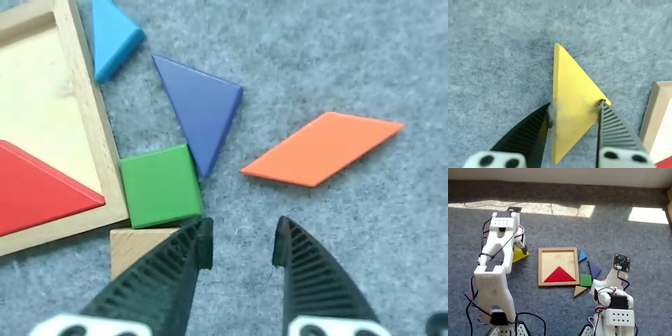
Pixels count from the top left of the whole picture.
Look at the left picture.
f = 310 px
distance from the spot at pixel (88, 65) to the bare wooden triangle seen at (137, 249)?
99 mm
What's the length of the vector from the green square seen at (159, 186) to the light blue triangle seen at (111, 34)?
80 mm
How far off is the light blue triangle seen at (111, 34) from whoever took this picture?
160 mm
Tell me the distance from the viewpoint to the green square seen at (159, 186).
156 mm
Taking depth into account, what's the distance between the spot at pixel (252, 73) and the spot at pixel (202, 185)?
63 mm
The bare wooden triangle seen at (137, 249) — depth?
157 mm
